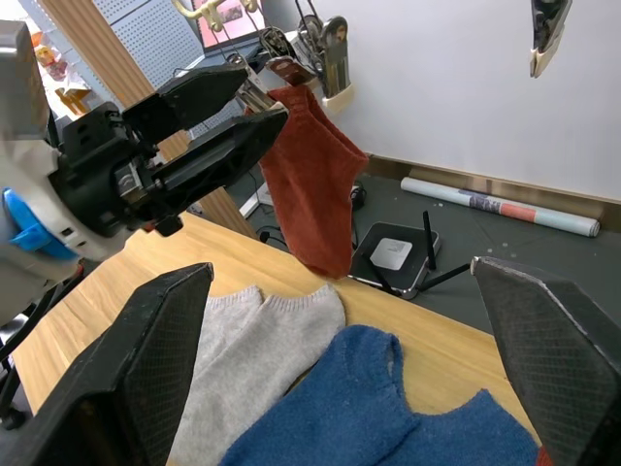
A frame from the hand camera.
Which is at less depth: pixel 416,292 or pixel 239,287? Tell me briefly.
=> Closer: pixel 239,287
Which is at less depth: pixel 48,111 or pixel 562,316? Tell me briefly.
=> Closer: pixel 562,316
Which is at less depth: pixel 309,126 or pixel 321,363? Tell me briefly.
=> Closer: pixel 309,126
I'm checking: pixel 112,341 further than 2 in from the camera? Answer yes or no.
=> Yes
